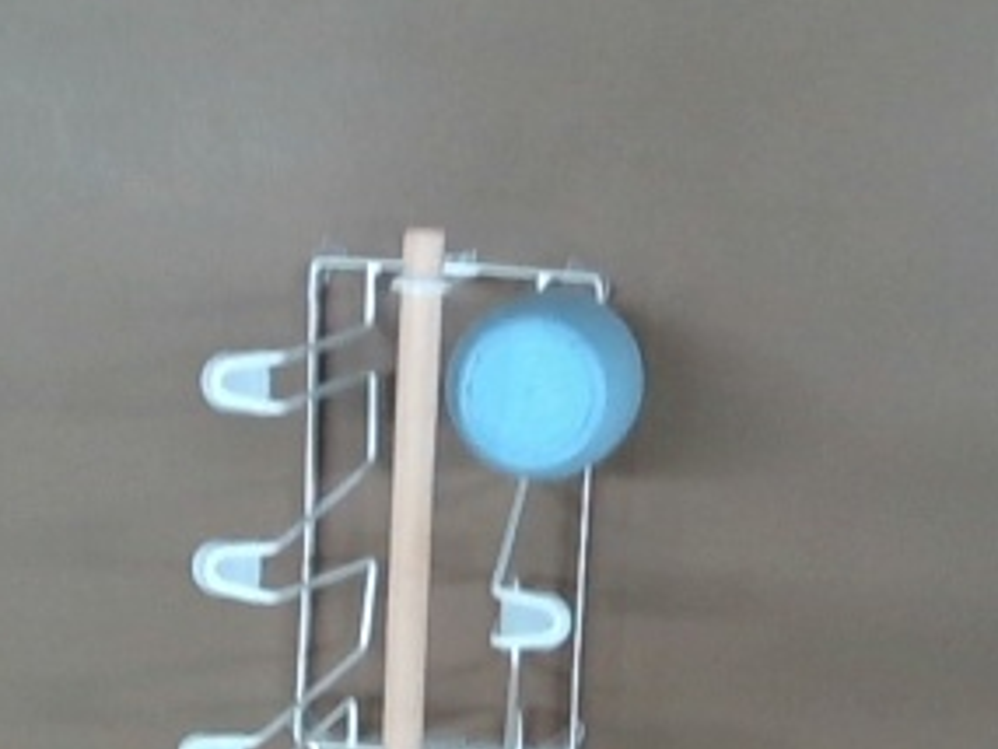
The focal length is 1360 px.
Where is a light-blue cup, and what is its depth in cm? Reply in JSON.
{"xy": [551, 379], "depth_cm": 46.6}
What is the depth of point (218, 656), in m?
0.649
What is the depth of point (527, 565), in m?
0.638
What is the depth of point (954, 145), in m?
0.608
